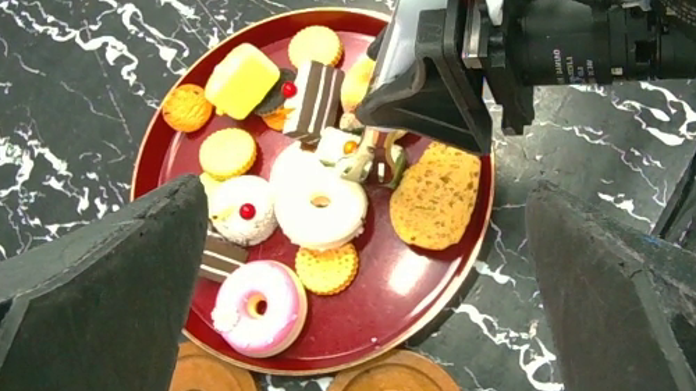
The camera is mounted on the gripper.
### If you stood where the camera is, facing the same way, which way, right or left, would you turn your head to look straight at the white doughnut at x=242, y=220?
left

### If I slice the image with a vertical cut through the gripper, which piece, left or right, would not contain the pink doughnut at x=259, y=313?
right

